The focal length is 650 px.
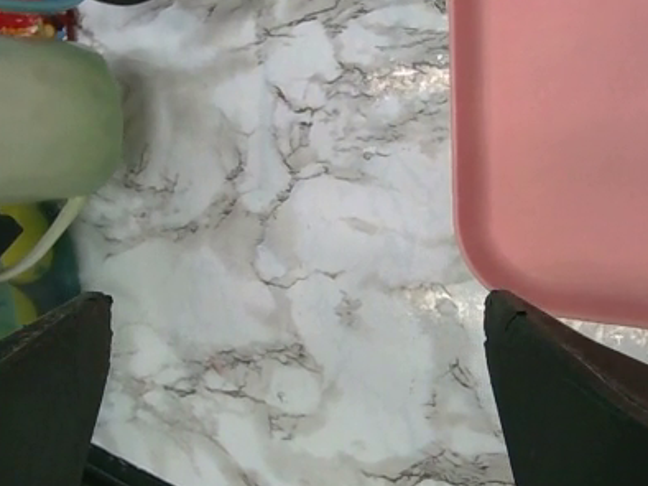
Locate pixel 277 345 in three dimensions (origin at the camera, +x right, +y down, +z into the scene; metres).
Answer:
(-0.024, 0.053, 0.339)

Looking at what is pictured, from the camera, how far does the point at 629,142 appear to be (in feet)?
0.71

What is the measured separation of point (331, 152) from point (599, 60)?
122 mm

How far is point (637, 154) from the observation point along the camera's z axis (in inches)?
8.51

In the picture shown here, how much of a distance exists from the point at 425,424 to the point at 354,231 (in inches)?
3.60

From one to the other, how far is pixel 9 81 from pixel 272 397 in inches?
8.07

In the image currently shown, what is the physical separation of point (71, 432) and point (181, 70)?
263 mm

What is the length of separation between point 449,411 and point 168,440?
0.688ft

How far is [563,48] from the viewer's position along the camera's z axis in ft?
0.74

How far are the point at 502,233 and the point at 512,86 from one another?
0.06 metres

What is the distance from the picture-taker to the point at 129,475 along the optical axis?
45.3 cm

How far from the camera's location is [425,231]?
0.898ft

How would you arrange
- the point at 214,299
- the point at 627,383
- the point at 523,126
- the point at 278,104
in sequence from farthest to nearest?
the point at 214,299 → the point at 278,104 → the point at 523,126 → the point at 627,383

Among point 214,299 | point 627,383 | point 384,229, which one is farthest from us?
point 214,299

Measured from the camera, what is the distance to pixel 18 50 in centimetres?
31.0

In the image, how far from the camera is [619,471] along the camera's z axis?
82mm

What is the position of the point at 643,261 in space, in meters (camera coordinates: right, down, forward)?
(0.110, 0.006, 0.221)

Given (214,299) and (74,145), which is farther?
(214,299)

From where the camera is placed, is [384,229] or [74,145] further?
[74,145]

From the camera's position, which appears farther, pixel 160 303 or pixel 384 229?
pixel 160 303

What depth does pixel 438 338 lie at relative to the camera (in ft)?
0.91

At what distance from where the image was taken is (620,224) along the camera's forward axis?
0.22m

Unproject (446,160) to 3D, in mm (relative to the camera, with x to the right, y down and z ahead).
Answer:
(50, -34, 262)
